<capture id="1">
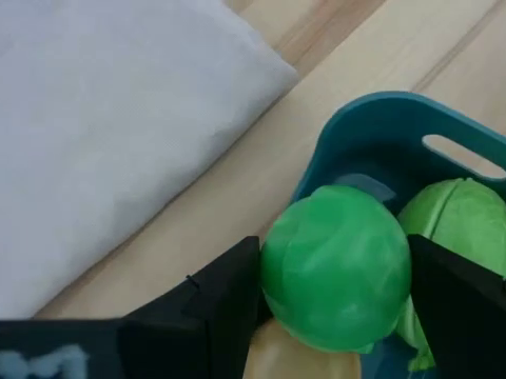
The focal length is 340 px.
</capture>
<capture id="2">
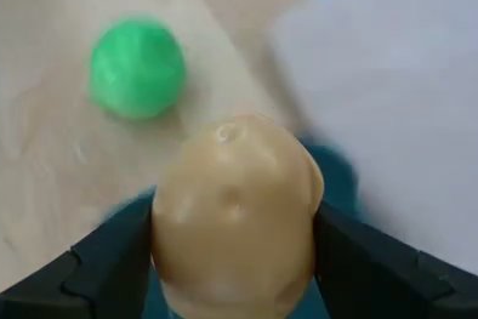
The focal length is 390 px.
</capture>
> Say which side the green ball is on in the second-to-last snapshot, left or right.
right
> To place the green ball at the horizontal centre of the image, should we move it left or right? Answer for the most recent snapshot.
right
